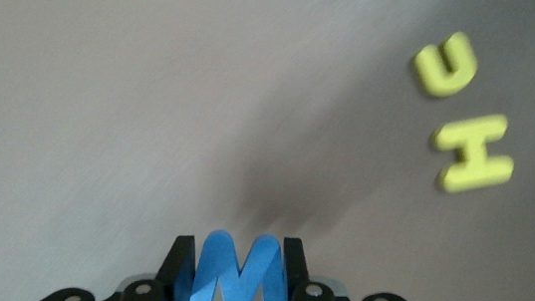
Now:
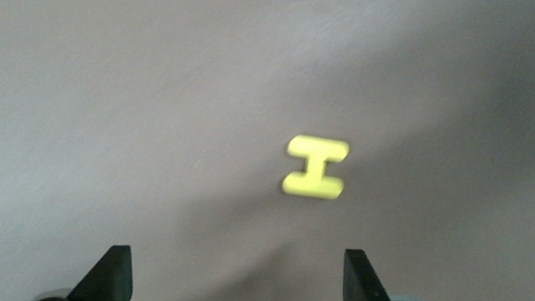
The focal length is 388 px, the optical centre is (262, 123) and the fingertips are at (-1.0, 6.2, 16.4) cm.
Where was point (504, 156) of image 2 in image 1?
out of view
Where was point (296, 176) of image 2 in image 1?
[457, 171]
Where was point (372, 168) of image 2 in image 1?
out of view
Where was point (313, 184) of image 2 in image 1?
[477, 173]
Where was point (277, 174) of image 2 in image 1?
[432, 175]
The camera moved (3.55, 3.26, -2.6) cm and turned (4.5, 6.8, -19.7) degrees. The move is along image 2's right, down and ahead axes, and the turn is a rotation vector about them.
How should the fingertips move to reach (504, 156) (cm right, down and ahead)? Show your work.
Match in image 1: out of view, so can't triangulate
Depth ≈ 22.3 cm
Right of the camera ≈ 14.1 cm
Down from the camera ≈ 1.9 cm
Offset = (right, down, depth) - fingertips = (14.1, 1.9, 22.3) - (-1.0, 6.2, 16.4) = (15.1, -4.3, 5.9) cm
Is that point where the fingertips would close? no
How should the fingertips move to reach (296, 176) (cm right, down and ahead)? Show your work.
Match in image 1: (457, 171)
Lens distortion: small
Corrected for the turn = (457, 171) rotated by (-4.5, -6.8, 19.7) degrees = (375, 253)
Disparity in x = 375 - 296 = 79 px
Pixels from centre = 375 - 262 = 113 px
Depth = (focal length * move right - pixels from centre * move ahead) / disparity = (388 * 3.55 - 113 * (-2.6)) / 79 = (1377.4 - (-293.8)) / 79 = 1671.2 / 79 = 21.2 cm
Right of the camera = (x - centre x) * depth / focal length = (296 - 262) * 21.2 / 388 = 1.9 cm
Down from the camera = (y - centre y) * depth / focal length = (176 - 123) * 21.2 / 388 = 2.9 cm
Offset = (right, down, depth) - fingertips = (1.9, 2.9, 21.2) - (-1.0, 6.2, 16.4) = (2.9, -3.3, 4.8) cm
Is that point where the fingertips would close? no
